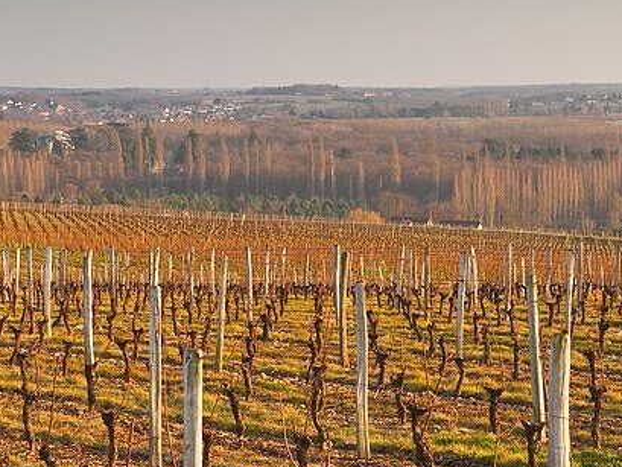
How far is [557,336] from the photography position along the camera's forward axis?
1033 centimetres

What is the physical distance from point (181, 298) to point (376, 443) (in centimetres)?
2428

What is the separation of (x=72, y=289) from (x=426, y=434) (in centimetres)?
2472

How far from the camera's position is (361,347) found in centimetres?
1685

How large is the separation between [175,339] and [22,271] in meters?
35.3

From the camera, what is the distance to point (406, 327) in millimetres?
32754

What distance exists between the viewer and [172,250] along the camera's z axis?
224ft

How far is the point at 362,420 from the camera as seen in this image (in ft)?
54.4

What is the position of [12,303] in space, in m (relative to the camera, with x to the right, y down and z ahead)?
(-8.40, 1.97, 33.99)

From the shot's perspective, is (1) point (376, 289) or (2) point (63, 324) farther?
(1) point (376, 289)

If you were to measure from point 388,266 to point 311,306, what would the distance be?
26754 millimetres

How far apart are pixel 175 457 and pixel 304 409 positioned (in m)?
4.06

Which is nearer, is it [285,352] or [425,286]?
[285,352]

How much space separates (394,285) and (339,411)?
25529 millimetres

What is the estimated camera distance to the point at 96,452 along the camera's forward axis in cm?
1662

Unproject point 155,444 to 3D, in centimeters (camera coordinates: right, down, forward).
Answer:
(-183, 250, 1433)

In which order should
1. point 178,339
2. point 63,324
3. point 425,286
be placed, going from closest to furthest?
point 178,339, point 63,324, point 425,286

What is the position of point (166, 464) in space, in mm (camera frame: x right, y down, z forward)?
(-1898, 3042, 15926)

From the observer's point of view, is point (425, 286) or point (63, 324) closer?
point (63, 324)

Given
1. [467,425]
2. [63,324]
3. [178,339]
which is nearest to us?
[467,425]

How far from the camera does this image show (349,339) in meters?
30.4

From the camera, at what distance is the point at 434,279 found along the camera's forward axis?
55079mm

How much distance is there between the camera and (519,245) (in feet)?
259
